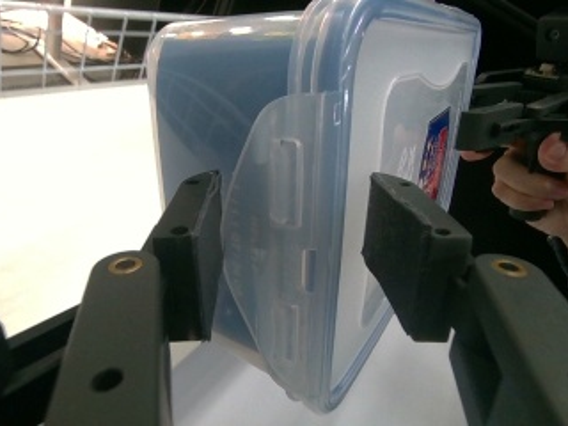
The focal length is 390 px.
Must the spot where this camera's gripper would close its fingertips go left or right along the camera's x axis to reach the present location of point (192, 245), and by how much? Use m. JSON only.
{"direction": "left", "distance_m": 0.025}

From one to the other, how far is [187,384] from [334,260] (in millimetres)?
285

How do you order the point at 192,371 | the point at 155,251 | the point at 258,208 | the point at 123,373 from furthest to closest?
the point at 192,371
the point at 258,208
the point at 155,251
the point at 123,373

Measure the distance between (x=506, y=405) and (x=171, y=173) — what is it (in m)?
0.140

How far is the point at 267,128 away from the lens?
11.4 centimetres

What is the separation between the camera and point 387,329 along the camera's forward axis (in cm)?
51.3

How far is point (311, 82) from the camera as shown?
0.102m

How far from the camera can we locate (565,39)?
10.31 inches

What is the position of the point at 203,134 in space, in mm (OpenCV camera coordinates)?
(-30, -30, 142)

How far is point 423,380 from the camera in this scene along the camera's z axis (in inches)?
18.74

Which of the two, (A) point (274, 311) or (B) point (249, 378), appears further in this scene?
(B) point (249, 378)

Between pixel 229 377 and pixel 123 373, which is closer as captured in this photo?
pixel 123 373

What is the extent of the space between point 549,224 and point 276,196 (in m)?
0.289

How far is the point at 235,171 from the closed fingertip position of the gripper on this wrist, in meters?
0.038

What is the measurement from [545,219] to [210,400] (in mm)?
322

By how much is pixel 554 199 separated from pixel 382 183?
0.252 metres

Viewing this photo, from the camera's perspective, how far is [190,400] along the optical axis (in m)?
0.338

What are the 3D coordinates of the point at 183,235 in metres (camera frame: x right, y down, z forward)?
(-0.022, 0.005, 0.085)

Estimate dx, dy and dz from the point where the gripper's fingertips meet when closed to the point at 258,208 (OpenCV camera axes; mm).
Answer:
(-15, -8, 17)

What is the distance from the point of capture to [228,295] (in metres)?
0.163

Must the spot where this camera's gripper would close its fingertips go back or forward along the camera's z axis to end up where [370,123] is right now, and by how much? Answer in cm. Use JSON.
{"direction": "forward", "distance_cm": 2.3}

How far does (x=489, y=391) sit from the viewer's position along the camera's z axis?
0.229ft

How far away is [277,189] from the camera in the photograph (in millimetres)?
119

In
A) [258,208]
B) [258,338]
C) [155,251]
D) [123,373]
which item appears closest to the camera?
[123,373]

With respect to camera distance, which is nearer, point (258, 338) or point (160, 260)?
point (160, 260)

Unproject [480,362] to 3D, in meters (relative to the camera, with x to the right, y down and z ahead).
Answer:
(0.037, 0.028, 0.073)

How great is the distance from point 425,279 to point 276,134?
57mm
